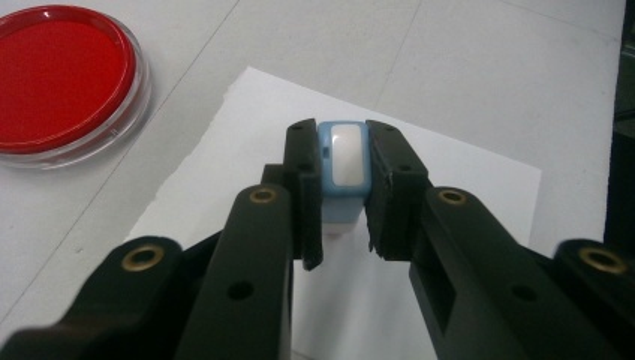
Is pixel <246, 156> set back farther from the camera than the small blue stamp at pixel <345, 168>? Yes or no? Yes
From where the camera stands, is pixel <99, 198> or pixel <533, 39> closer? Pixel <99, 198>.
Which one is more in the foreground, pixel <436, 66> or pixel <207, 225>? It's pixel <207, 225>.
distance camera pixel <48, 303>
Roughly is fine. That's 12 centimetres.
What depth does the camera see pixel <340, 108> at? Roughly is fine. Maybe 15 centimetres.
